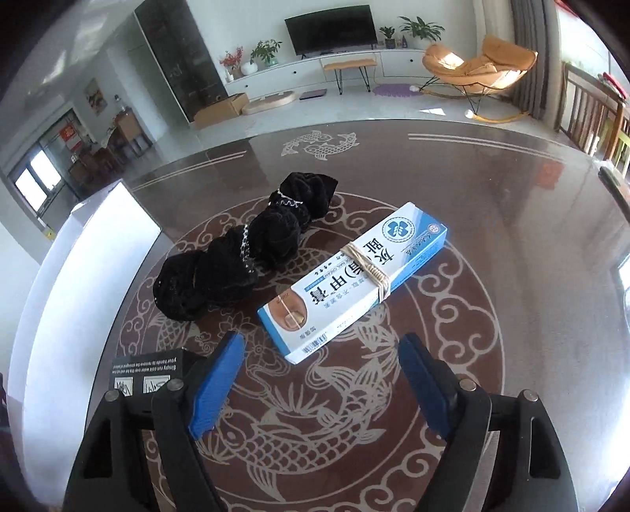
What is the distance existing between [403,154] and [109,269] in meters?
0.37

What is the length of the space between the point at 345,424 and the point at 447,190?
219mm

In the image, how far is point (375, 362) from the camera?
140 mm

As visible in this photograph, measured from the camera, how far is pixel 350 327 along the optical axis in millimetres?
158

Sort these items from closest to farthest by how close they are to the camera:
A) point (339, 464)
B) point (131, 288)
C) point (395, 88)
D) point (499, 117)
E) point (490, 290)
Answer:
point (339, 464) → point (490, 290) → point (131, 288) → point (499, 117) → point (395, 88)

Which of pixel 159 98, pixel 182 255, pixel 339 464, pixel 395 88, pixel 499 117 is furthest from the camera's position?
pixel 159 98

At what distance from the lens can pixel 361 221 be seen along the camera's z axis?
8.14 inches

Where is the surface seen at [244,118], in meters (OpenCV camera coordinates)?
(-0.757, -1.555, 2.041)

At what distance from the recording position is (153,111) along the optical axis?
2.70 m

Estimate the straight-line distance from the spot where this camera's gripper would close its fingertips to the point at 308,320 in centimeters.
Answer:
1.5

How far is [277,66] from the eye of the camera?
6.055 ft

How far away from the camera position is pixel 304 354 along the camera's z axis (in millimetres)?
142

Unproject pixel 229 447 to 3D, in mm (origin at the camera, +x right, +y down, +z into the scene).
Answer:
(-61, 121, 125)

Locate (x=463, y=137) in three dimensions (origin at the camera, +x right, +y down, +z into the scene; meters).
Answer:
(0.200, -0.184, 0.253)

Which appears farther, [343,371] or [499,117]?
[499,117]

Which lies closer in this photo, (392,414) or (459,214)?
(392,414)

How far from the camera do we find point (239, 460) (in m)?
0.12

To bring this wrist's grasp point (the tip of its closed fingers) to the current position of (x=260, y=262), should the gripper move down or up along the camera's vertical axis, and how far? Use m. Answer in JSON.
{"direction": "up", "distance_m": 0.043}

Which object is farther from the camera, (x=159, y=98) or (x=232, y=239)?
(x=159, y=98)

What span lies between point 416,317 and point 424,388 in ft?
0.25

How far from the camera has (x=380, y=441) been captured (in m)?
0.11

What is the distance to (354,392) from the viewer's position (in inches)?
5.24

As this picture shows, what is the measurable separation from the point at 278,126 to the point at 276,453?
6.385 feet

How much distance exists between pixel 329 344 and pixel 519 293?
0.15 metres

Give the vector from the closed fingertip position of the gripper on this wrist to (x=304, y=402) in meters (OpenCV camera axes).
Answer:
(-0.010, 0.046, 0.007)

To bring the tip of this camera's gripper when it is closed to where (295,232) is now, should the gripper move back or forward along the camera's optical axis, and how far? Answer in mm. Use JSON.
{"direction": "forward", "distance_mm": 48}
